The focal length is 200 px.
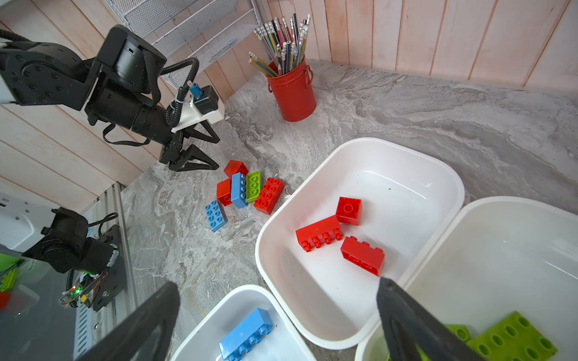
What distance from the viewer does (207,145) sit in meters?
0.60

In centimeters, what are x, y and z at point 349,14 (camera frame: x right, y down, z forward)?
(18.6, -37.8, 50.5)

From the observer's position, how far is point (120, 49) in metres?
0.27

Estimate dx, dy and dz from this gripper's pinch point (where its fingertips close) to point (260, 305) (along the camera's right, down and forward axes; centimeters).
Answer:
(-1.9, 11.6, 18.3)

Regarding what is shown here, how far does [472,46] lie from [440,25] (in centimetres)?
6.8

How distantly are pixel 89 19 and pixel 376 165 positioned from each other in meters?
0.73

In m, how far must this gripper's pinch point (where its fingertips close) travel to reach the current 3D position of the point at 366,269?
0.22

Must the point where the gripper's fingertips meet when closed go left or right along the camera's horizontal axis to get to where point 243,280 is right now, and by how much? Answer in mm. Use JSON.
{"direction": "left", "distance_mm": 52}

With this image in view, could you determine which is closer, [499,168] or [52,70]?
[52,70]

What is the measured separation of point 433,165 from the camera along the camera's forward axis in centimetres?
25.0

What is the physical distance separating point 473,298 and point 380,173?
0.18m

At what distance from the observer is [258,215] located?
1.267 ft

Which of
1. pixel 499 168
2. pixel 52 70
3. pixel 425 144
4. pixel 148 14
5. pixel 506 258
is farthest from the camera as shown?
pixel 148 14

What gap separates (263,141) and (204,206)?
0.659 ft

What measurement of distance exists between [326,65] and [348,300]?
1.890ft

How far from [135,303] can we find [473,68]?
2.528ft

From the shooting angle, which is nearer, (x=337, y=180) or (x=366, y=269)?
(x=366, y=269)

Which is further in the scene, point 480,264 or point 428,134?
point 428,134

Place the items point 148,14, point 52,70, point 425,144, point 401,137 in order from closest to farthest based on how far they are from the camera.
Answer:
point 52,70 → point 425,144 → point 401,137 → point 148,14

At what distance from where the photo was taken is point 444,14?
1.225 feet

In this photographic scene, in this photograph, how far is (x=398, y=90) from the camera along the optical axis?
433 mm

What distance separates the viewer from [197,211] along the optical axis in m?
0.46

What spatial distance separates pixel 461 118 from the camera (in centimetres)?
34.0

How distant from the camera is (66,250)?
14.45 inches

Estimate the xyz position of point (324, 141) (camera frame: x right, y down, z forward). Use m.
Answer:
(0.104, -0.068, 0.431)

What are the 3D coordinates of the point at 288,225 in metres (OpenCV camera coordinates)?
(0.019, 0.072, 0.313)

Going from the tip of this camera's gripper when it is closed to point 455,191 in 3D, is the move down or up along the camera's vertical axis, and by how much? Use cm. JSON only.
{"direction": "up", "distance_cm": 3.5}
